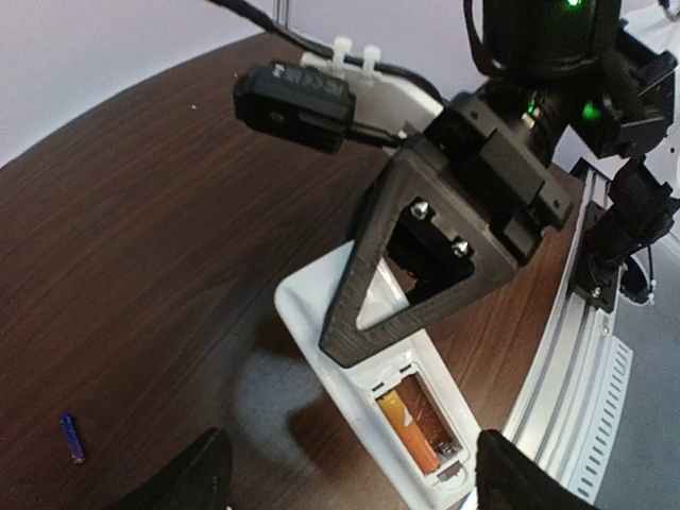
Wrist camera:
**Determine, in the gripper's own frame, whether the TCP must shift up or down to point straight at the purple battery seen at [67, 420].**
down

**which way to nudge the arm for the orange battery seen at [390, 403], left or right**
right

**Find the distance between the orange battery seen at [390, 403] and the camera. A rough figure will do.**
0.14 m

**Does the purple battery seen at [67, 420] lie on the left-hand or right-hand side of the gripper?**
left

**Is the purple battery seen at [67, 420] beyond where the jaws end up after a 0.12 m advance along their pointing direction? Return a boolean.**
false

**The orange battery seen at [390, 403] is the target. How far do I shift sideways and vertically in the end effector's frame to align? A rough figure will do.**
right 0.02 m / down 0.02 m

